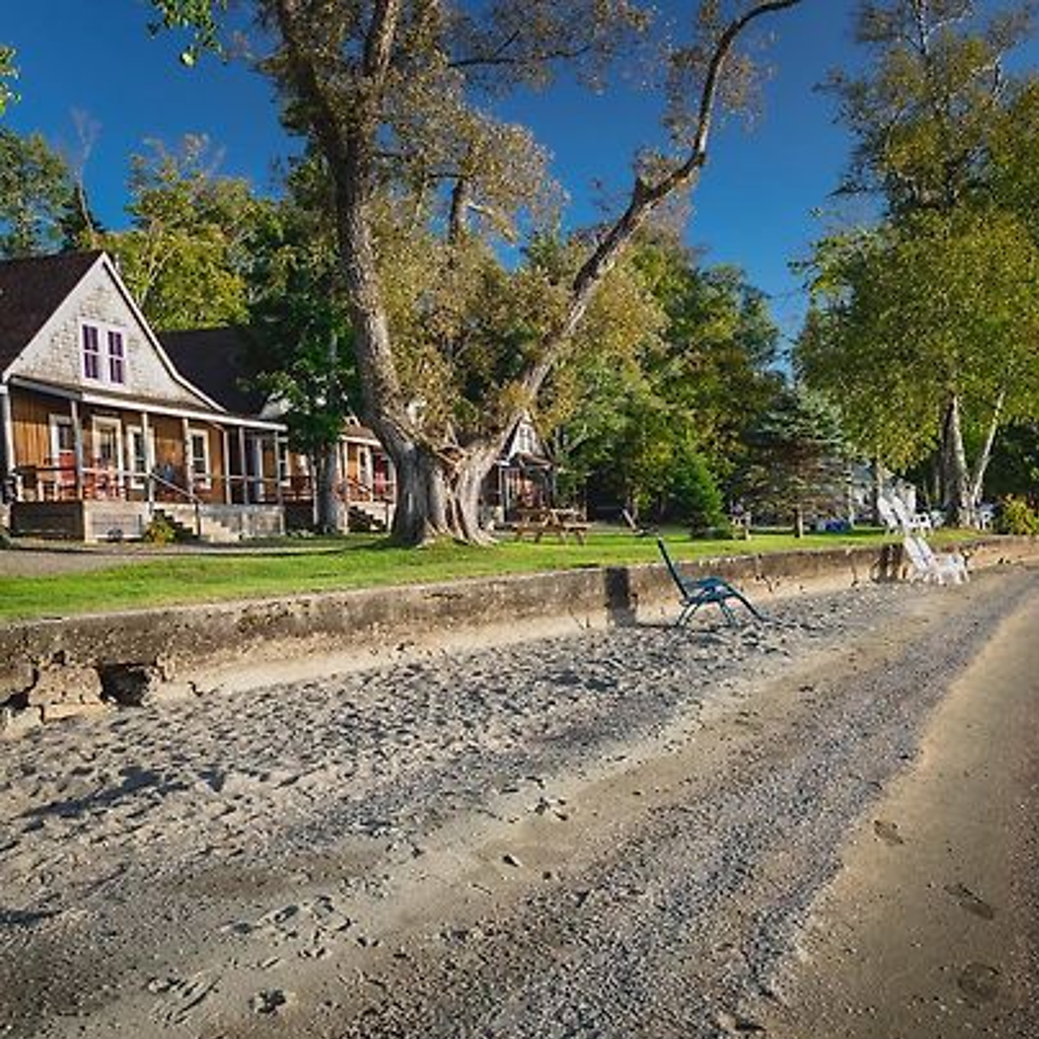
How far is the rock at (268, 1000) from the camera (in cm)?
278.7
